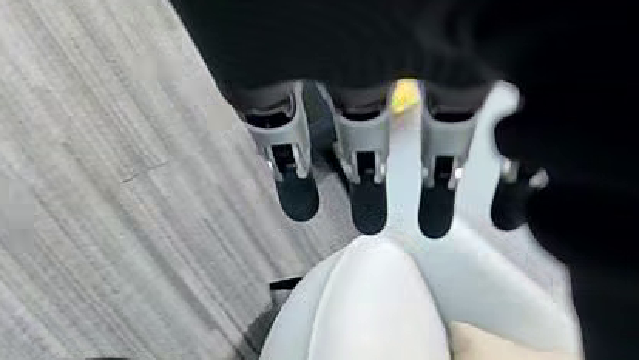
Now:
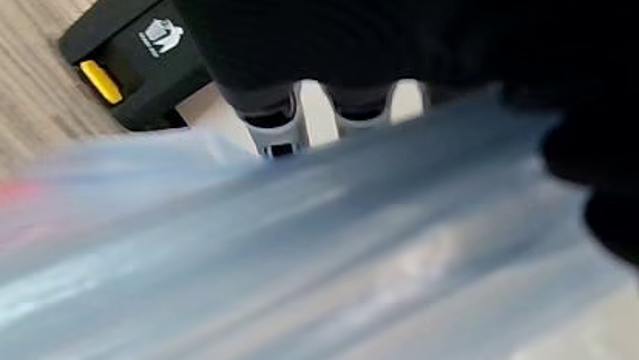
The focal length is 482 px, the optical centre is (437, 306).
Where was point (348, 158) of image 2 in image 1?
moved
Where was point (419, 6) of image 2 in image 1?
on the gripper
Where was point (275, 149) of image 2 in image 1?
on the gripper
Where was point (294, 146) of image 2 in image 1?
on the gripper
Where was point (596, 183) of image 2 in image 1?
on the gripper
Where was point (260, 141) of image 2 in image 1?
on the gripper
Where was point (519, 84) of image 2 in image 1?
on the gripper
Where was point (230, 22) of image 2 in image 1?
on the gripper
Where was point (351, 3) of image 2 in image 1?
on the gripper
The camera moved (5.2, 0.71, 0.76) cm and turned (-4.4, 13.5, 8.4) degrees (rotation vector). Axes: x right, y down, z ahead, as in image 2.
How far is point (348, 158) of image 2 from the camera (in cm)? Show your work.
In image 1: it moved, so can't triangulate
Depth by eye ≈ 12.2 cm
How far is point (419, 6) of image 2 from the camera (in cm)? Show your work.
In image 1: it moves with the camera, so can't triangulate
Depth by eye ≈ 7.1 cm
